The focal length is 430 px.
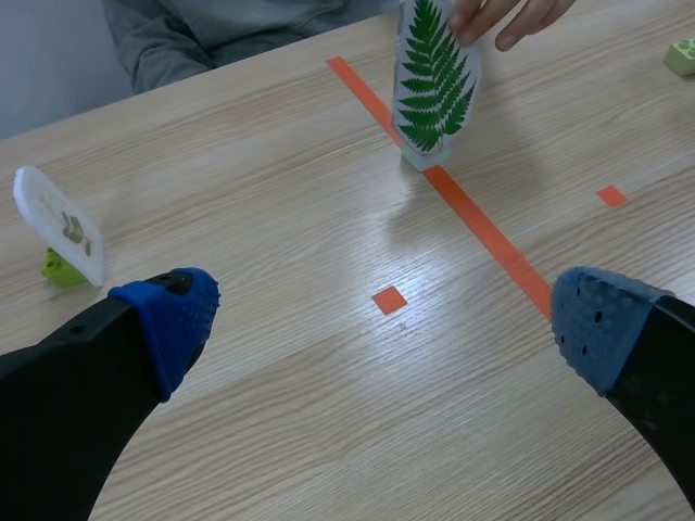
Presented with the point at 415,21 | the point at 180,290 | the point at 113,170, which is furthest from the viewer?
the point at 113,170

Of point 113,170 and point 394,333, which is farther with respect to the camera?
point 113,170

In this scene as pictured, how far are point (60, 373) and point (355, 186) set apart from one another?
331 mm

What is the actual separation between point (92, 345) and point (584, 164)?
40.1 cm

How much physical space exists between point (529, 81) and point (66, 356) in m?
0.48

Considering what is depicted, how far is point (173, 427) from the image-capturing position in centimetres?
28.3

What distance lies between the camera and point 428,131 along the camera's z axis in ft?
1.14

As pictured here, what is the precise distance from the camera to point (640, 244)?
0.32 m

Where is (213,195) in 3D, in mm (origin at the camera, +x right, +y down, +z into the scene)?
(-126, -67, 391)

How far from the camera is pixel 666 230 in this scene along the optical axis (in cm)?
32.7

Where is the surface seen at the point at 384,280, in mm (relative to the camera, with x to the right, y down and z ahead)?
(26, 9, 327)

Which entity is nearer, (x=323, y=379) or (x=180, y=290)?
(x=180, y=290)

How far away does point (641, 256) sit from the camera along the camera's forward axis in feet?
1.04

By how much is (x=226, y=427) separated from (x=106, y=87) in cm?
65.7

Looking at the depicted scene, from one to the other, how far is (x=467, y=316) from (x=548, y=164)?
0.554ft

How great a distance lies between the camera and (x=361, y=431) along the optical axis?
27.1 cm

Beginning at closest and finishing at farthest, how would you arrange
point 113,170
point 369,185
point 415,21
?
point 415,21 → point 369,185 → point 113,170

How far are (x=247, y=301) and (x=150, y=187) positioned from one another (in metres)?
0.17

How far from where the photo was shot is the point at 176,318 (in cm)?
9.3

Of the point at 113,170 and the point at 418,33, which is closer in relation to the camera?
the point at 418,33

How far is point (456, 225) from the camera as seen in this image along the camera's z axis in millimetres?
348

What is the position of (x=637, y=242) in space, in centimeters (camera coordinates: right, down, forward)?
(22.0, -2.0, 32.3)

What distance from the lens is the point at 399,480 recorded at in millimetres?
254
